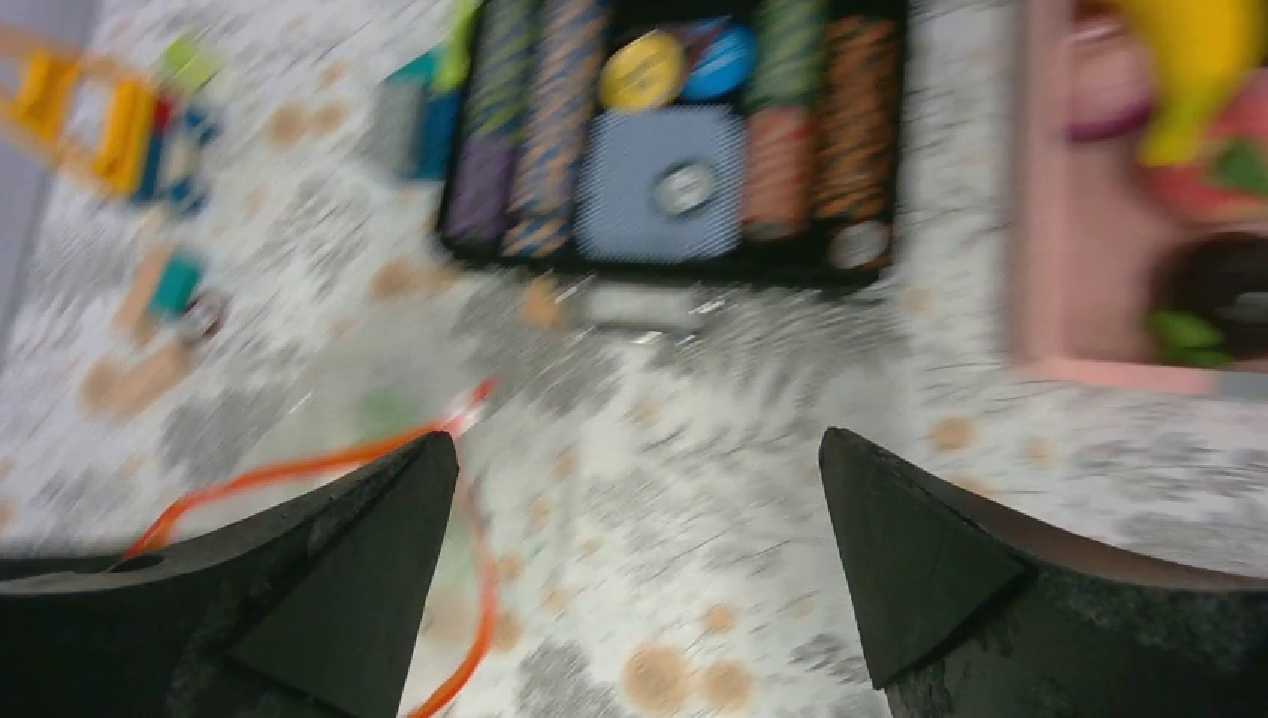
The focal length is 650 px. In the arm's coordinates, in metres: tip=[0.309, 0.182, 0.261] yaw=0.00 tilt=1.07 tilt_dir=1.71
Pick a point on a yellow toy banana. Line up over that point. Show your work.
Yellow toy banana: pixel (1199, 33)
Going straight down, the gripper lands at: (747, 469)
Offset right in the picture ≈ 0.219 m
Offset up in the picture ≈ 0.190 m
Picture right, in the arm's axes = (cos(yaw), sin(yaw)) = (cos(0.00), sin(0.00)) = (1.000, 0.000)
Picture up, in the arm's axes = (-sin(yaw), cos(yaw)) = (0.000, 1.000)
Move = offset right * picture right + offset up * picture up = 0.219 * (1.000, 0.000) + 0.190 * (0.000, 1.000) = (0.219, 0.190) m
New position = tip + move = (0.309, 0.182) + (0.219, 0.190) = (0.528, 0.372) m
Distance to move = sqrt(0.219^2 + 0.190^2) = 0.290 m
Lined up to begin with (within 0.02 m)? 0.290 >= 0.02, so no
